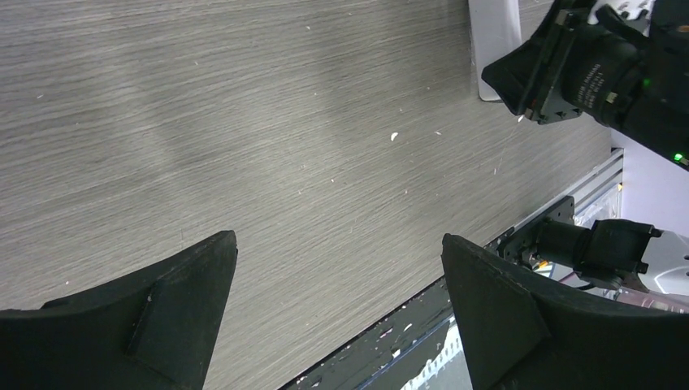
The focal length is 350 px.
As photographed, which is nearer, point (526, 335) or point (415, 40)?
point (526, 335)

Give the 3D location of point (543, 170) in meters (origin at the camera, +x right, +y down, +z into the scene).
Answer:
(0.303, -0.039, 0.532)

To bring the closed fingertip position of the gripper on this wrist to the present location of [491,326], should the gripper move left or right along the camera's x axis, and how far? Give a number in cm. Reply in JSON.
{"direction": "right", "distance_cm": 4.5}

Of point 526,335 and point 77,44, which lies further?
point 77,44

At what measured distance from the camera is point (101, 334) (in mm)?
66

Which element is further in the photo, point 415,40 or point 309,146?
point 415,40

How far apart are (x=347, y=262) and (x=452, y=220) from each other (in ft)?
0.516

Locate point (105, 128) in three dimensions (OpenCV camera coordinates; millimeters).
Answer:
(-154, -43, 224)

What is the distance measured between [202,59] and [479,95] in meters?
0.312

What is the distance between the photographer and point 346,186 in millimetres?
336

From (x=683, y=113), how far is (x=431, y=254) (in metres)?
0.264

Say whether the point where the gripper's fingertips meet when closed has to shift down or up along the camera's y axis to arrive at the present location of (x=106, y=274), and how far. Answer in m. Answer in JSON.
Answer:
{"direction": "down", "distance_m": 0.035}

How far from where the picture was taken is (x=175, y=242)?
0.259 meters

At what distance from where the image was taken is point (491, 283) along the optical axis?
0.098 meters

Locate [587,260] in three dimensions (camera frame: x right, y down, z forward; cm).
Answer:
(32.1, 8.5, 46.0)

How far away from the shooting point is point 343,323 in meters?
0.363

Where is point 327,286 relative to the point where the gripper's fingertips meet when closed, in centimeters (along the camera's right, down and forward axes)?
(-1.4, 7.0, 19.4)

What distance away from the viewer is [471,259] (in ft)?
0.372

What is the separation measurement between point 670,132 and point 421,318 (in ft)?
1.001

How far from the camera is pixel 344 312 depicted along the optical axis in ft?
1.184

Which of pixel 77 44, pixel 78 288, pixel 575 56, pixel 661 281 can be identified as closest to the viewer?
pixel 77 44

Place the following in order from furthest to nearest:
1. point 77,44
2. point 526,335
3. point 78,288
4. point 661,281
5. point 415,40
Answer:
point 661,281, point 415,40, point 78,288, point 77,44, point 526,335

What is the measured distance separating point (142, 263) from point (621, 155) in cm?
82.6

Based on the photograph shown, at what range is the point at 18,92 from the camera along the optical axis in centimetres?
19.9

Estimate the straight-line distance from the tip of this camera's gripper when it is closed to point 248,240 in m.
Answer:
0.162

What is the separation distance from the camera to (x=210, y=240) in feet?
0.417

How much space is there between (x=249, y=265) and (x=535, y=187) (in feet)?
1.456
